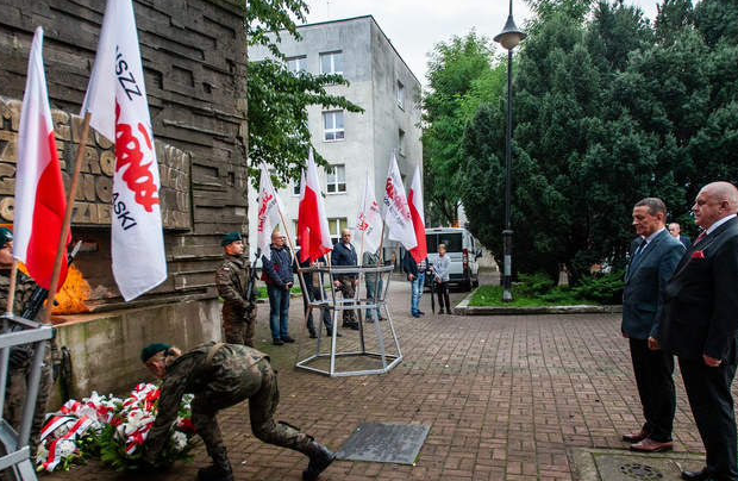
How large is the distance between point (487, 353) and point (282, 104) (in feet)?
22.4

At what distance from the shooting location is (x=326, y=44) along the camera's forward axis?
1119 inches

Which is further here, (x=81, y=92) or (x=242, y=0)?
(x=242, y=0)

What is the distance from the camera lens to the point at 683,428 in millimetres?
4328

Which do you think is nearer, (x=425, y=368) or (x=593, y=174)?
(x=425, y=368)

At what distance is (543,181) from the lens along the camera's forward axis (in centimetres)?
1286

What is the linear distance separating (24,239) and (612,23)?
15.0 meters

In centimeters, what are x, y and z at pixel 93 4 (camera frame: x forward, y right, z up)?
(598, -299, 256)

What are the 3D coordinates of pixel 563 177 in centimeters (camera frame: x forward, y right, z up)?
(1266, 484, 154)

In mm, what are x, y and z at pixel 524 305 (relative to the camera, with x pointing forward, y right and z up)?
(12484, 3848, -1611)

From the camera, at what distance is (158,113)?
675cm

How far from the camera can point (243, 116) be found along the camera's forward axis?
816 cm

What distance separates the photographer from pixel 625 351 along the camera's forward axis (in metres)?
7.46

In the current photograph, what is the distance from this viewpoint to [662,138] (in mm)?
12125

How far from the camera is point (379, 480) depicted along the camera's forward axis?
362 centimetres

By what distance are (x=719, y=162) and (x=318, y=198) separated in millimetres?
9349

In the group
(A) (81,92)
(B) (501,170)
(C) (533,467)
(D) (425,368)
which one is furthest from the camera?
(B) (501,170)

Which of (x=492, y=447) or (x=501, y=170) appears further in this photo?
(x=501, y=170)

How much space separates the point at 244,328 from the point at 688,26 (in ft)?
42.2

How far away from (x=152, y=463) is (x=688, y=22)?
15.9 metres

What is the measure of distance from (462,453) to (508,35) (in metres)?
11.2

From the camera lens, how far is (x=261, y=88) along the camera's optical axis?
35.6 feet

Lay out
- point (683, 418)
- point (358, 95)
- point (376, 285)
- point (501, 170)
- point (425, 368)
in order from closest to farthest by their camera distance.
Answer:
point (683, 418)
point (425, 368)
point (376, 285)
point (501, 170)
point (358, 95)
